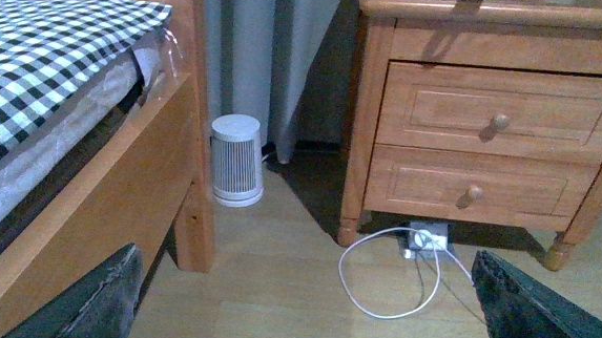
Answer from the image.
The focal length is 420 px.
how much further does the gripper need to advance to be level with the black-and-white checked cover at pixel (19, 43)
[A] 104.9 centimetres [B] 53.0 centimetres [C] 26.8 centimetres
=> C
State whether the black-and-white checked cover appears left or right of the gripper.
[A] left [B] right
=> A
